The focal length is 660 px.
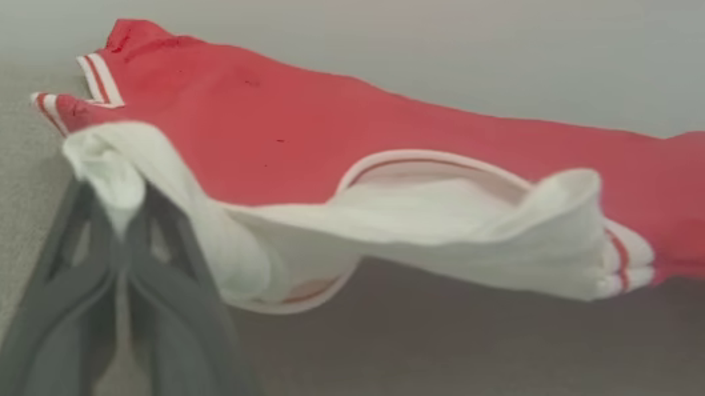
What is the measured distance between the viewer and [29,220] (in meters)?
0.23

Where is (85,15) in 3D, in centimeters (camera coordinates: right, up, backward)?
(-19.9, 14.0, -46.4)

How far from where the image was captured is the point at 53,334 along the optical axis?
6.6 centimetres

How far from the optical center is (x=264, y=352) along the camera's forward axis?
0.758ft

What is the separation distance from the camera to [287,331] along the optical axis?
0.24 meters

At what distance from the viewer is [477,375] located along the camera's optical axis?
0.26m

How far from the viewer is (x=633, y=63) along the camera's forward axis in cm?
64.9

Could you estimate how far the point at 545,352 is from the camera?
289 mm

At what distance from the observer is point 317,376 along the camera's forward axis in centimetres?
23.3

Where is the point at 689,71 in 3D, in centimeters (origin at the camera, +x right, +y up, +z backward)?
(29.1, 11.6, -67.5)

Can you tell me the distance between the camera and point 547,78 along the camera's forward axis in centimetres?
63.2

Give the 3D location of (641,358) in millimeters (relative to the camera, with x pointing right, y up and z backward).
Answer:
(111, -62, -310)
